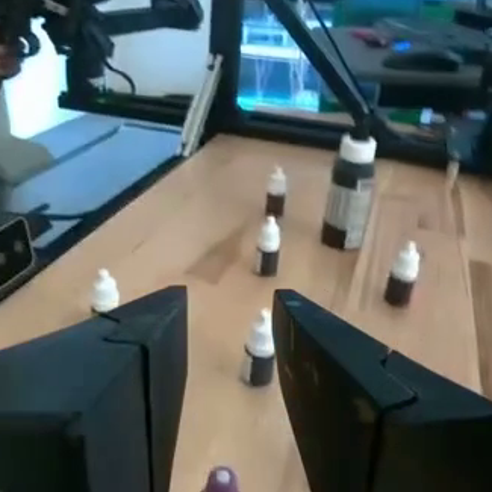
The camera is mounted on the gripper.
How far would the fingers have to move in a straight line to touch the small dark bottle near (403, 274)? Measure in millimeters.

Something like 282 mm.

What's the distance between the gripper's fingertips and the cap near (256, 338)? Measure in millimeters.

approx 177 mm

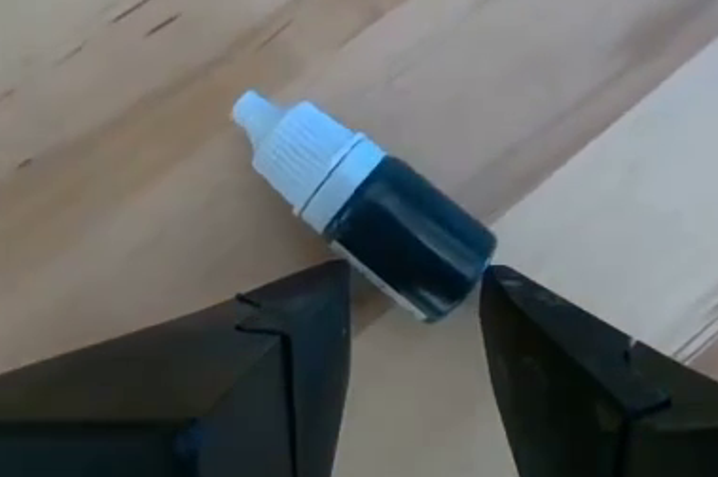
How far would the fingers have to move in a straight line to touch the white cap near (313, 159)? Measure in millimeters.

Something like 34 mm.

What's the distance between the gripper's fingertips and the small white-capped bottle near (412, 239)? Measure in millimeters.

approx 22 mm

